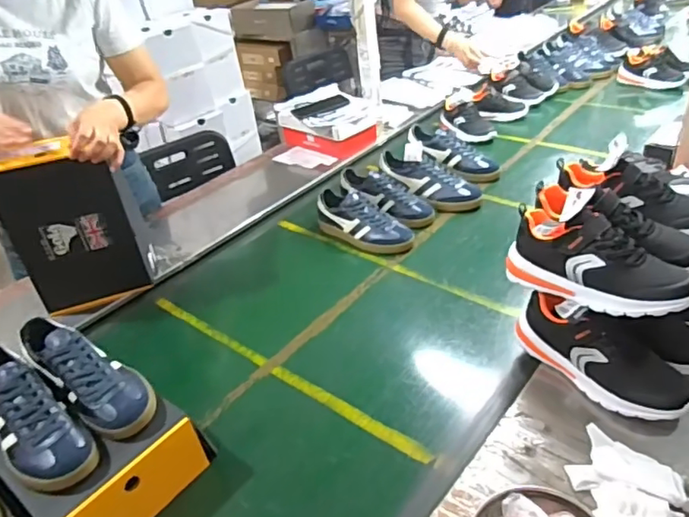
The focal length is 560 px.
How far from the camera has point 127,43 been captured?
1.316 metres

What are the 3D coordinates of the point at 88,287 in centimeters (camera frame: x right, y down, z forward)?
(-51.5, 5.9, 115.5)

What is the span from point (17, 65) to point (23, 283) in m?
0.443

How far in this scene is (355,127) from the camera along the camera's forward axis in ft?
5.370

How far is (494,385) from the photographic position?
0.900 metres

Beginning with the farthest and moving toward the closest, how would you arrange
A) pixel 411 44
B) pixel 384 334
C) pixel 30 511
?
pixel 411 44 → pixel 384 334 → pixel 30 511

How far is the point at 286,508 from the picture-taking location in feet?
2.532

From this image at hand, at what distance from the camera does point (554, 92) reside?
1965mm

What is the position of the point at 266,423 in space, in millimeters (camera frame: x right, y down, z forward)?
(-123, 260, 890)

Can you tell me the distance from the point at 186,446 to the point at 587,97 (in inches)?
70.31

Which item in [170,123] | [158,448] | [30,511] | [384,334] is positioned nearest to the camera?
[30,511]

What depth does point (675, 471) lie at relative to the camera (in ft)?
2.315

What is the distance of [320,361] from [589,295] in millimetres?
459

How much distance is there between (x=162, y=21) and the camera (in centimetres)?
184.8

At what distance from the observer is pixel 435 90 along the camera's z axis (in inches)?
83.29

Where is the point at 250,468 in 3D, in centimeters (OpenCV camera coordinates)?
(-13.8, 31.0, 83.0)

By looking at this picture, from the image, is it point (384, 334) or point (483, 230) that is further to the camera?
point (483, 230)

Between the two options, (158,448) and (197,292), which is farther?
(197,292)

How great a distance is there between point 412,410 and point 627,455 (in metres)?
0.316

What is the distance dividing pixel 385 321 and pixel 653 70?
1.577 m

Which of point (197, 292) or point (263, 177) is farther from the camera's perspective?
point (263, 177)

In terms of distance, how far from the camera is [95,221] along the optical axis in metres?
1.095

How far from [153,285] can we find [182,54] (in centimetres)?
85.5
